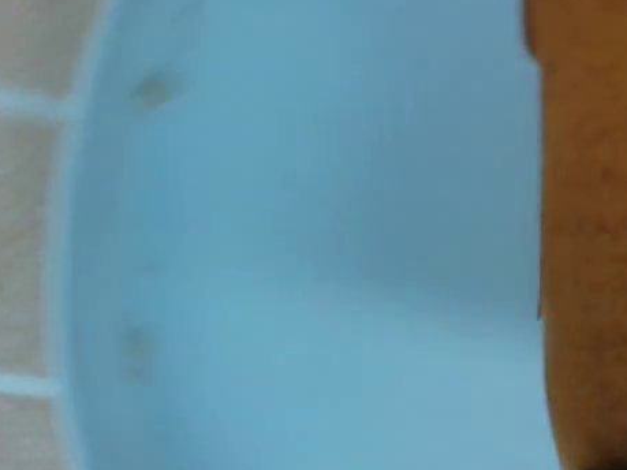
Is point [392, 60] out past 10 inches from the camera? No
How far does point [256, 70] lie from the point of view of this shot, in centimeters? 17.2 centimeters
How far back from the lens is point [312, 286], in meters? 0.182 meters
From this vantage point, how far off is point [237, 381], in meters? 0.180 meters
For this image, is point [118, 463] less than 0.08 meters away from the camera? No
